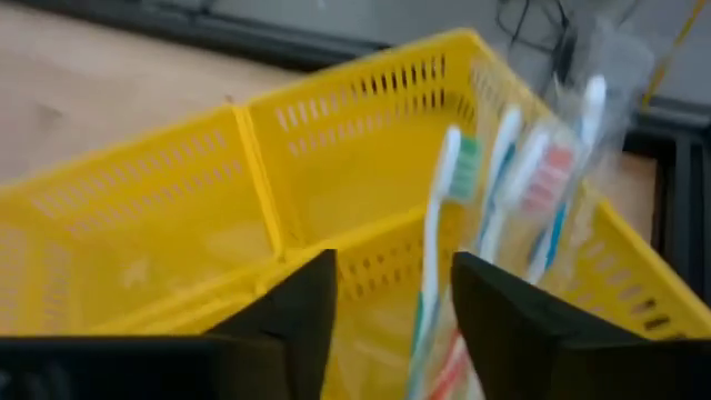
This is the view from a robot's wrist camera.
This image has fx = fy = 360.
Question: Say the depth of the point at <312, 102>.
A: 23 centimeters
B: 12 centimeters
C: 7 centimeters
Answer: A

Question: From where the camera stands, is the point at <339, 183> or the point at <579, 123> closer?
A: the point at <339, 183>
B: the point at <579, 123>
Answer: B

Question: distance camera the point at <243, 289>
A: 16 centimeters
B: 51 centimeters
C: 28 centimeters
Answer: A

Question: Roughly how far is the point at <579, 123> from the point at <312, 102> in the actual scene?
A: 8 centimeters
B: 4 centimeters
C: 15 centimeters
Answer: C

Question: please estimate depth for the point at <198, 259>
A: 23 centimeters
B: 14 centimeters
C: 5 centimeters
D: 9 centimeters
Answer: A

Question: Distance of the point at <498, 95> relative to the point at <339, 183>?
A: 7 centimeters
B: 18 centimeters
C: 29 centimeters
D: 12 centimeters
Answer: D

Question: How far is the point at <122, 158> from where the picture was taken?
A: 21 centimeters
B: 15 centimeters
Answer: A

